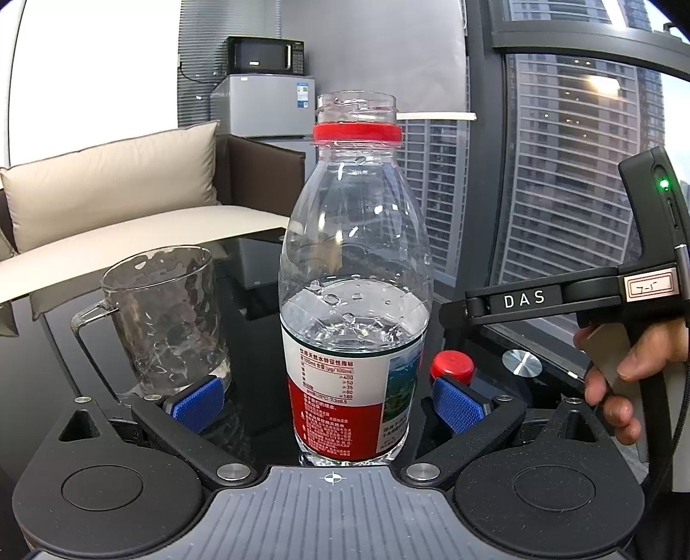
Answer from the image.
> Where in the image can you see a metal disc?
[522, 362]
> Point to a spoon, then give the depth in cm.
I can't answer that: there isn't a spoon in the photo.
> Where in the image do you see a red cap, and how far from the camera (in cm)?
[452, 366], 23 centimeters
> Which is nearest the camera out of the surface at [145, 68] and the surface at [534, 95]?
the surface at [534, 95]
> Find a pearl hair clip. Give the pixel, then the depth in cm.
I don't see any pearl hair clip in this image.
